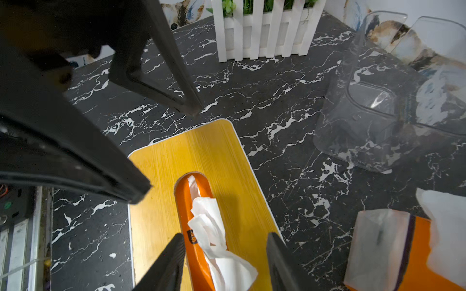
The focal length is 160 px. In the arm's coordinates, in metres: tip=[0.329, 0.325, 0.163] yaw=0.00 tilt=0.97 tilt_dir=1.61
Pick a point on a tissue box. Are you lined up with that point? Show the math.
Tissue box: pixel (390, 250)
Going straight down, the gripper lands at: (233, 243)
Error right in the picture ≈ 0.151 m
Error up in the picture ≈ -0.005 m
Picture right, in the arm's axes = (cos(yaw), sin(yaw)) = (cos(0.00), sin(0.00)) = (1.000, 0.000)
Picture up, in the arm's axes = (-sin(yaw), cos(yaw)) = (0.000, 1.000)
Move = error right × picture right + error up × picture up = 0.151 × (1.000, 0.000) + (-0.005) × (0.000, 1.000) = (0.151, -0.005) m
Goal = tip + move = (0.329, 0.325) + (0.151, -0.005) = (0.480, 0.320) m
Distance to move = √(0.151² + (-0.005)²) = 0.151 m
Lined up (within 0.02 m)? 0.151 ≥ 0.02, so no
